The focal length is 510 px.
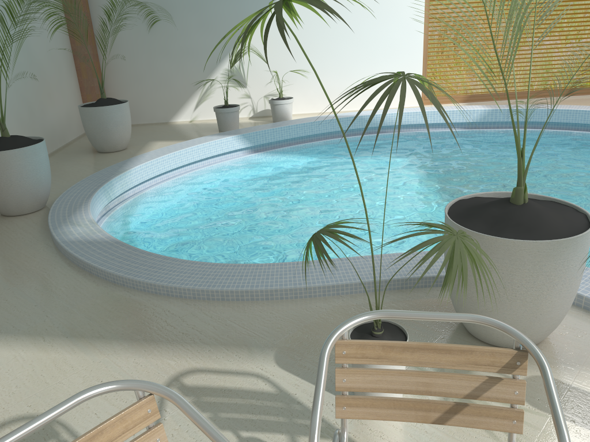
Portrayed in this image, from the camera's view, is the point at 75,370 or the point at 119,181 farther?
the point at 119,181

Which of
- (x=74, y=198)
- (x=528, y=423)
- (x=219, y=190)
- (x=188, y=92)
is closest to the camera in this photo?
(x=528, y=423)

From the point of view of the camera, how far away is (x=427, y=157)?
269 inches

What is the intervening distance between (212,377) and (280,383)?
1.10ft

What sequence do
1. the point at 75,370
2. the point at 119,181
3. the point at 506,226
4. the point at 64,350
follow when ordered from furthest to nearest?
the point at 119,181
the point at 64,350
the point at 75,370
the point at 506,226

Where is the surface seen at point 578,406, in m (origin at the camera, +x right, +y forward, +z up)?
(1.19, 2.14, -0.78)

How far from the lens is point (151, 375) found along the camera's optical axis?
97.9 inches

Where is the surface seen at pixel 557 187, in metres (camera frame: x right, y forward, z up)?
(2.80, 5.45, 0.36)

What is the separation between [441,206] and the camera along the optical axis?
5.12 m

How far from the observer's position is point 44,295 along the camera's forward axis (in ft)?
10.9

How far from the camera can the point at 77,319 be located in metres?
3.01

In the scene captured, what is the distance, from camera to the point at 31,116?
6.65 metres

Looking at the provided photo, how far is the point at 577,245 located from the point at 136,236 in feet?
12.4

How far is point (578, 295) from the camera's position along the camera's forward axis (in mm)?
2818

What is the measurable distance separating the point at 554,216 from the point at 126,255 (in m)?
2.73

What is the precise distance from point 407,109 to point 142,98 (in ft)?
14.7

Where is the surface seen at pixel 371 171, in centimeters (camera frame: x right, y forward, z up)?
(95, 638, 62)

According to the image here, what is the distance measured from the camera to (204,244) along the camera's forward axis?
4573 mm

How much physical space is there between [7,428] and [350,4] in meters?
7.83

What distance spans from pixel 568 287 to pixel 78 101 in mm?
7887

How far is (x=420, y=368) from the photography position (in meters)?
2.42

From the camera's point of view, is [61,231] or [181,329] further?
[61,231]

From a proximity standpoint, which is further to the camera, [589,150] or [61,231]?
[589,150]
